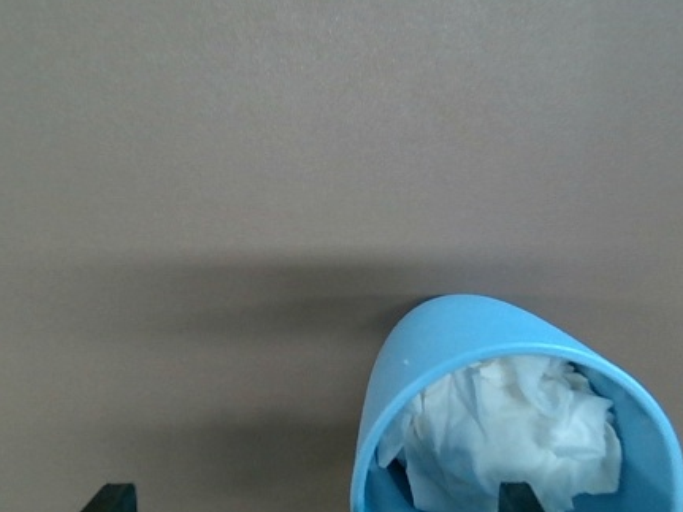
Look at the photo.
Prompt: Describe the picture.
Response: A light blue cup holding crumpled white material sits on a plain greyish-brown surface, with dark gripper tips at the bottom edge.

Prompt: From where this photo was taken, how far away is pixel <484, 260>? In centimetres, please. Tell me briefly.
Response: Pixel <484, 260> appears at a camera distance of 23.5 cm.

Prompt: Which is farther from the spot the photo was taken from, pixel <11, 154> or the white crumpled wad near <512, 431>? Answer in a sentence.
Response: Between pixel <11, 154> and the white crumpled wad near <512, 431>, the greater distance from the camera belongs to pixel <11, 154>.

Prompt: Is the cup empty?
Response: No, it isn't.

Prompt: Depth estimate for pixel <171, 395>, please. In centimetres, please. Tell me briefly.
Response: Pixel <171, 395> lies at roughly 24.6 cm from the camera.

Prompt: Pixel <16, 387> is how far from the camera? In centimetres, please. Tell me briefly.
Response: Pixel <16, 387> lies at roughly 24.7 cm from the camera.

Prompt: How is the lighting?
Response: The lighting is dim and even, with soft shadows on the surface.

